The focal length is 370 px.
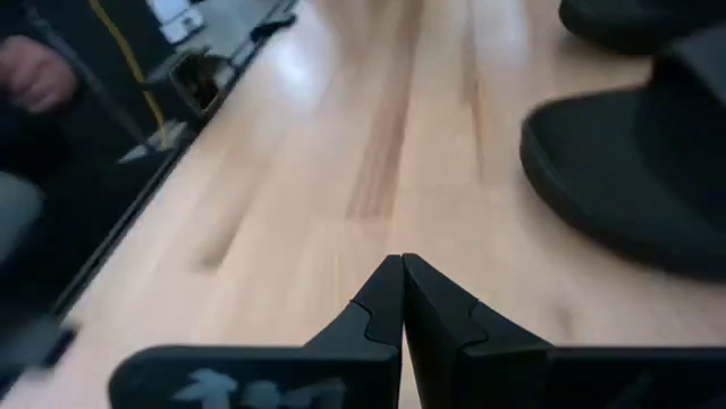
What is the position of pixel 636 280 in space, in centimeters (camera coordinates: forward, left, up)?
(13.7, -10.3, -2.8)

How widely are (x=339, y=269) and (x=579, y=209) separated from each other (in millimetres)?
107

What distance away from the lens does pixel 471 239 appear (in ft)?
0.555

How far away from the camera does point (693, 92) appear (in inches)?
5.28

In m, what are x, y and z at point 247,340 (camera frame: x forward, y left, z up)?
(0.166, 0.053, -0.062)

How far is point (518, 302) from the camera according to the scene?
0.143 m

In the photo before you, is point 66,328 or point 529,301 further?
point 66,328

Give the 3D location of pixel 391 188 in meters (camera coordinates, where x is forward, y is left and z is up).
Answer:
(0.206, -0.015, 0.010)

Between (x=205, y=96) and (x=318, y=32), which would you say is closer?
(x=205, y=96)

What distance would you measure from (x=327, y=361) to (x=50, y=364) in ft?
0.770

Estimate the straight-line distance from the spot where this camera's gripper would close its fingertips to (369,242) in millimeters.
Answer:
76

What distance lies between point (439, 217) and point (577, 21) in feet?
0.510

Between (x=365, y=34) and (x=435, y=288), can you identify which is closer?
(x=435, y=288)

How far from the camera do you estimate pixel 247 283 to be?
189 mm

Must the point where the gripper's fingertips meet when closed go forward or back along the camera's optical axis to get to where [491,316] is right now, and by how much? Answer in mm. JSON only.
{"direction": "back", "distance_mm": 43}

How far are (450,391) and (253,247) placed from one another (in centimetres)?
16.3

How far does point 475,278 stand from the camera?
0.510 feet

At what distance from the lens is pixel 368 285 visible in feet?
0.268

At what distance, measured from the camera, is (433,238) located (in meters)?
0.175

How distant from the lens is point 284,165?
9.86 inches

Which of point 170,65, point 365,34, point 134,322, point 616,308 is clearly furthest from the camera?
point 365,34

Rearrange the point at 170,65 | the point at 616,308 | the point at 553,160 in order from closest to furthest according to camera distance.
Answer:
the point at 616,308 → the point at 553,160 → the point at 170,65

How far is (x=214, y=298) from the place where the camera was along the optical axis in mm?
189

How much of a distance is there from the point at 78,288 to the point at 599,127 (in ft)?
0.992

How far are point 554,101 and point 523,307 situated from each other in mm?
109

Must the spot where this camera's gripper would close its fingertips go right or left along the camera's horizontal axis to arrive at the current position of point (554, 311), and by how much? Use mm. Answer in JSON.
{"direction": "right", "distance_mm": 61}

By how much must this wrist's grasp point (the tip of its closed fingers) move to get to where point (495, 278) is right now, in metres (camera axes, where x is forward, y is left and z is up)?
(0.044, -0.044, -0.012)
